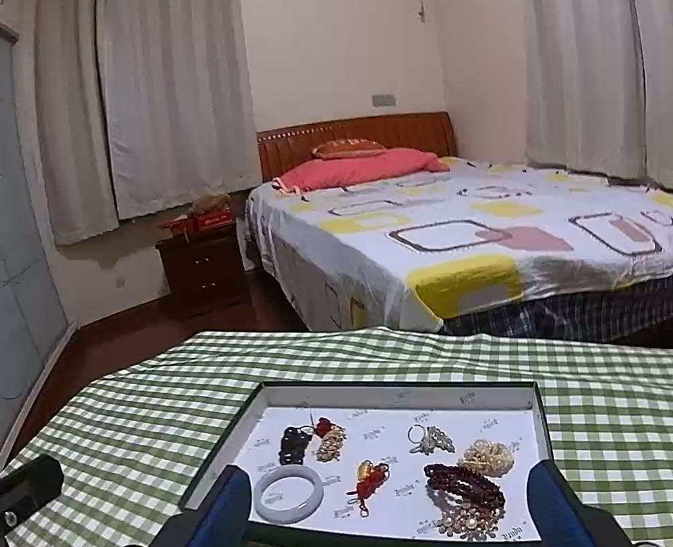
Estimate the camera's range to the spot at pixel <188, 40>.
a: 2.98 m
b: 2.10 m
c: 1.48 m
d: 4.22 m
b

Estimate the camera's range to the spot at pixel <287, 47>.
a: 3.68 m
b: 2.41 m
b

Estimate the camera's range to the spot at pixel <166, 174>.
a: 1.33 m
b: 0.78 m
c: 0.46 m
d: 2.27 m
d

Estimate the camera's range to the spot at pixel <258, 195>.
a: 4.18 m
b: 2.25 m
b

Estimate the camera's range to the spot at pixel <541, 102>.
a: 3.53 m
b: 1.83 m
b

